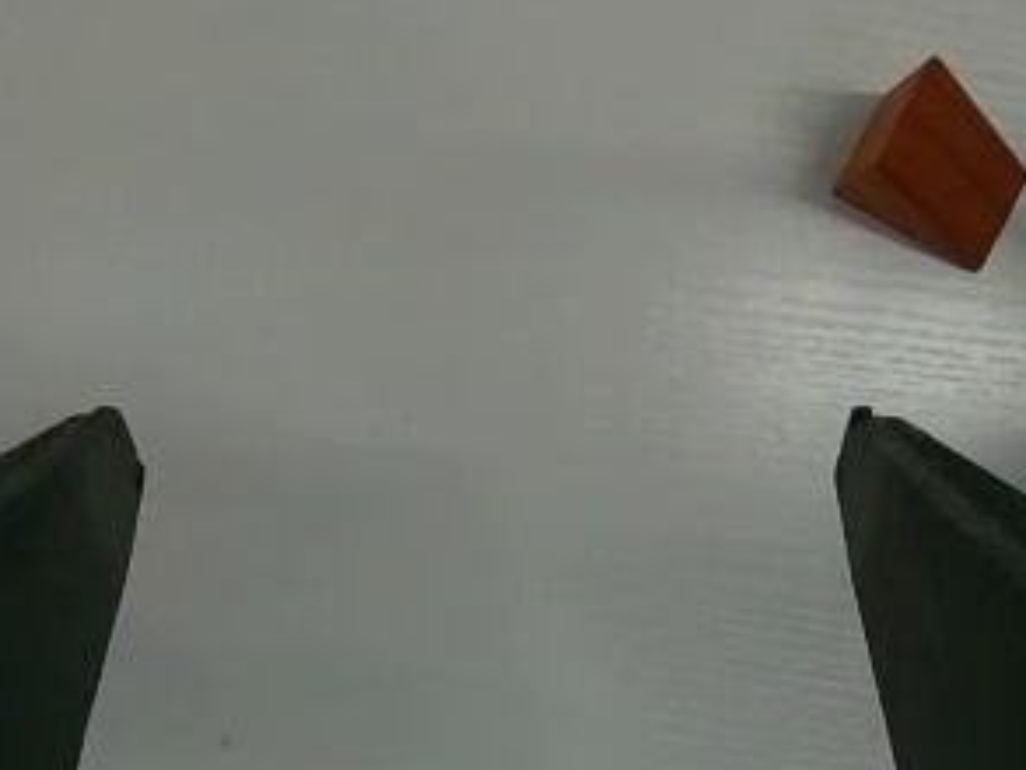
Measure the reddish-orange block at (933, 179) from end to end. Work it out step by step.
Actual span ≈ 3.4 cm
Opposite edges: (904, 232), (976, 103)
Span in the image = √((976 - 904)² + (232 - 103)²) = 148 px
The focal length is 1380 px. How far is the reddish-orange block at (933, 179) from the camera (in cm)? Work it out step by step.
Depth = focal length · actual span / span in the image = 1380 · 3.4 / 148 = 31.7 cm
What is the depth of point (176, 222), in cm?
33.6
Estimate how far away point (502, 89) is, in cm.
34.1
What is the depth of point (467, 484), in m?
0.332
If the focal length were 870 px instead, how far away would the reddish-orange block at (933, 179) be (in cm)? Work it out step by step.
Depth = focal length · actual span / span in the image = 870 · 3.4 / 148 = 20.0 cm
